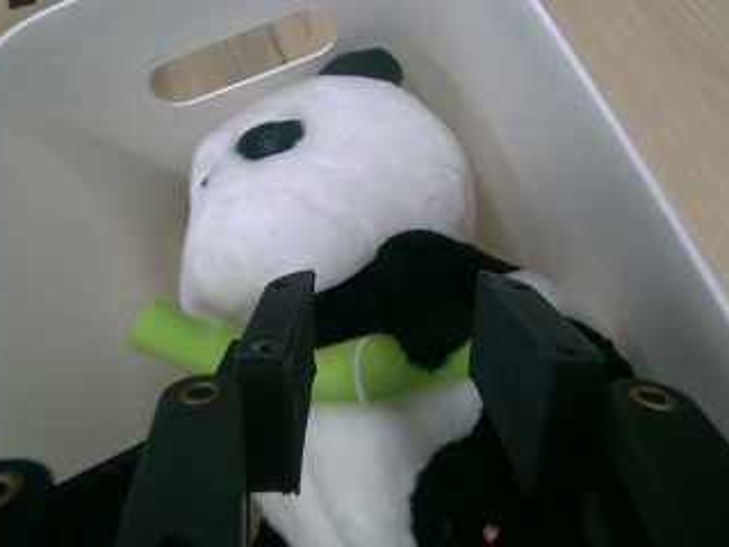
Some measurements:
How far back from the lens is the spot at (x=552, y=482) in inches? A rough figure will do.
3
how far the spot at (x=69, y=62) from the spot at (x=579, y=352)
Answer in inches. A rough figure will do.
8
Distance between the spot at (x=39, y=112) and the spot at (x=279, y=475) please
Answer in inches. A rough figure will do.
7
